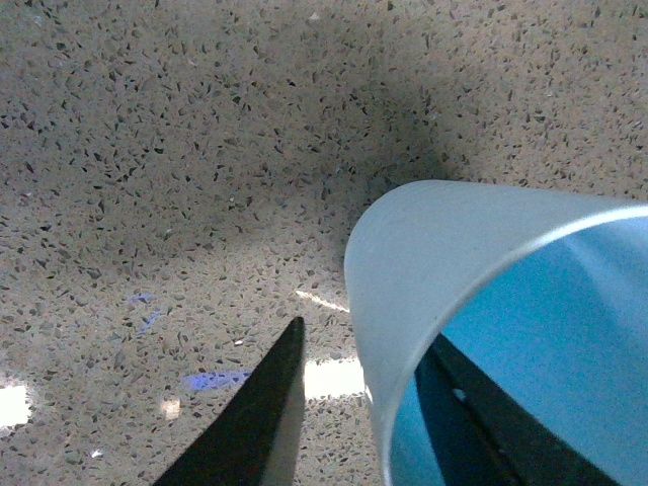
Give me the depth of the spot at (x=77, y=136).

12.0 centimetres

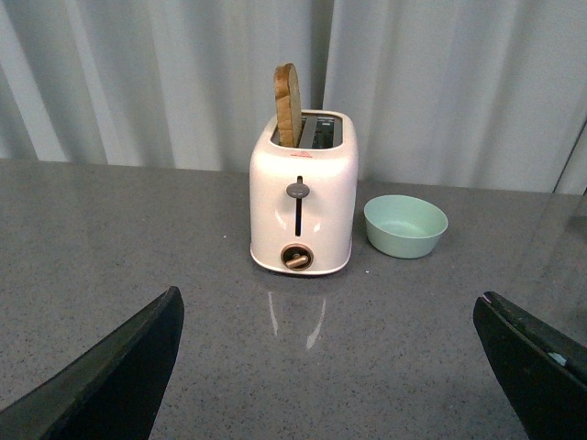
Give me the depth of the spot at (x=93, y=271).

48.2 centimetres

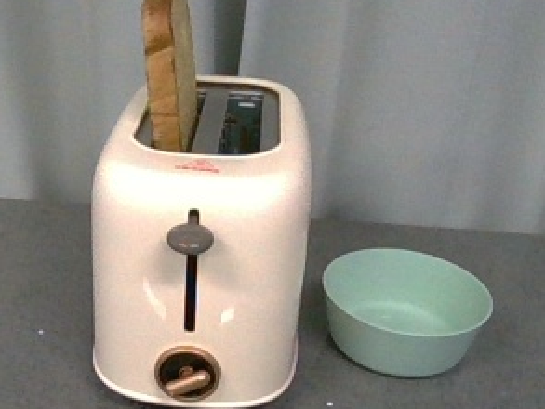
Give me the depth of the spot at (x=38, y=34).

69.9 centimetres

